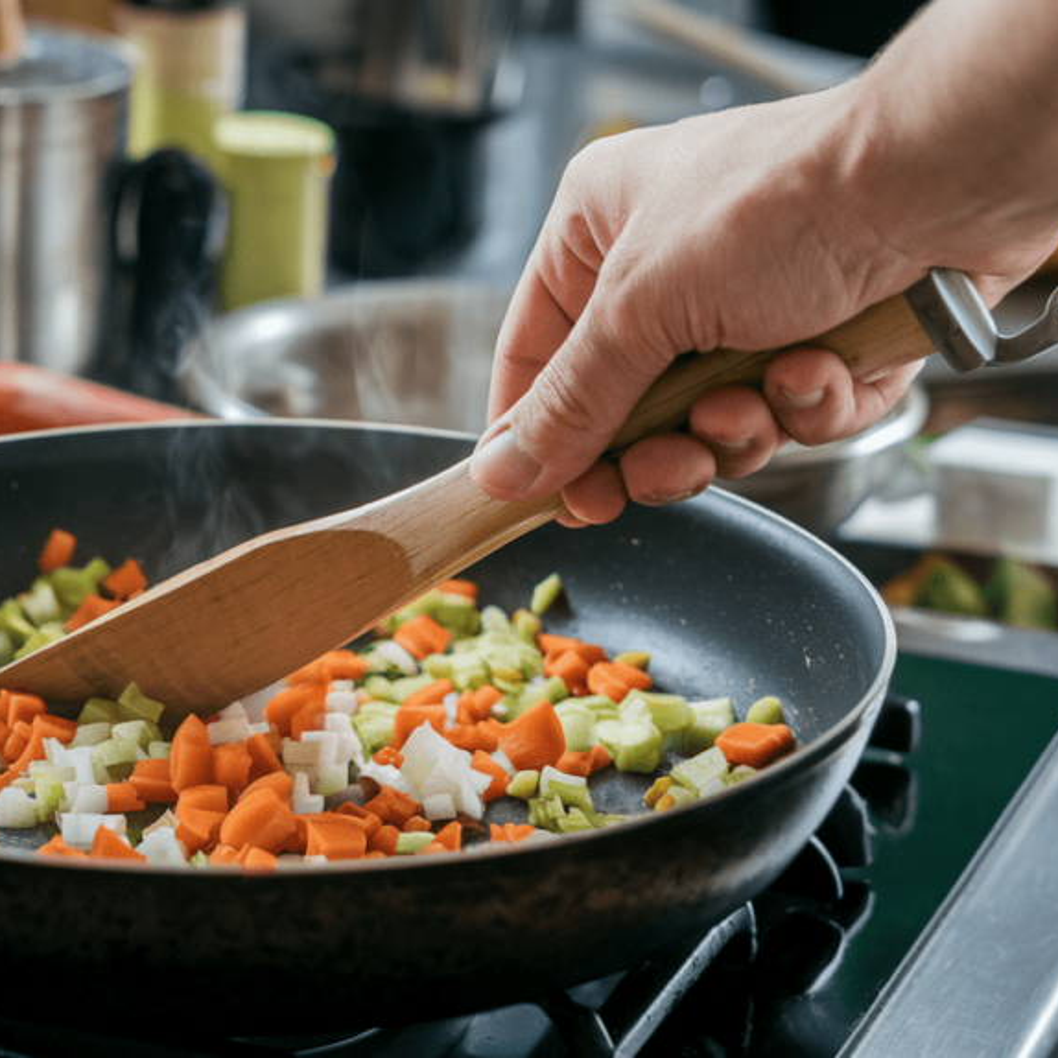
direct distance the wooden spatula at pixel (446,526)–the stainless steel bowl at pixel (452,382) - 24.4 centimetres
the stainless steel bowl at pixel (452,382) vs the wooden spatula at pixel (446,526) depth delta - 23.9 centimetres
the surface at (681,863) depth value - 53.0 centimetres
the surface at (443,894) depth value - 51.2 centimetres
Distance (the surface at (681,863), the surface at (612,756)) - 11.7 centimetres
